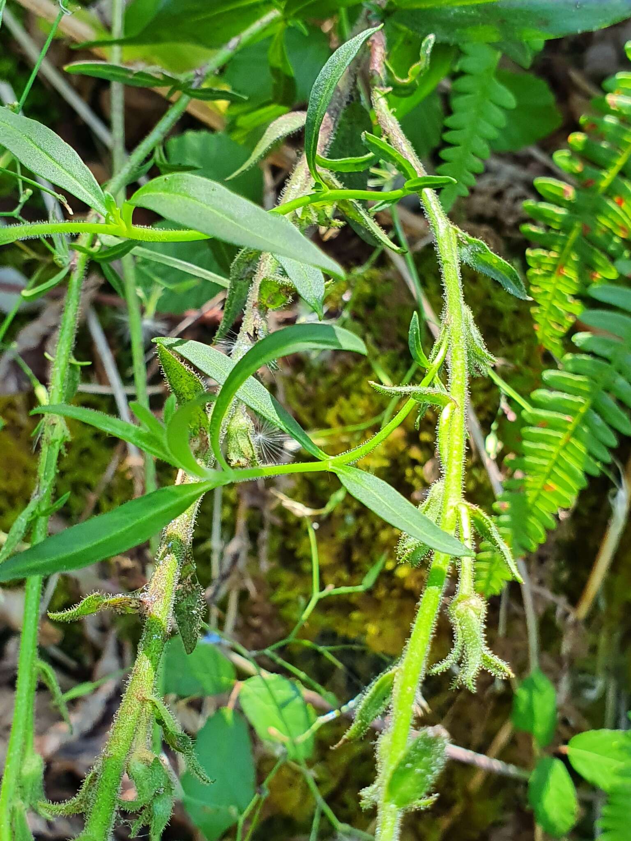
(1) So how far away from us is the narrow green leaf located at <228, 218> in this picture?
A) 2.3 inches
B) 5.0 inches
Solution: B) 5.0 inches
(2) So how far away from us is the fern leaflet located at <473, 118> in this picture?
A) 4.7 inches
B) 6.9 inches
C) 10.1 inches
D) 14.8 inches
Solution: C) 10.1 inches
(3) What does the fern leaflet located at <473, 118> measure across?
Solution: 0.7 inches
(4) Along its longest axis, how long is the narrow green leaf located at <228, 218>?
A) 1.3 inches
B) 2.1 inches
Solution: A) 1.3 inches
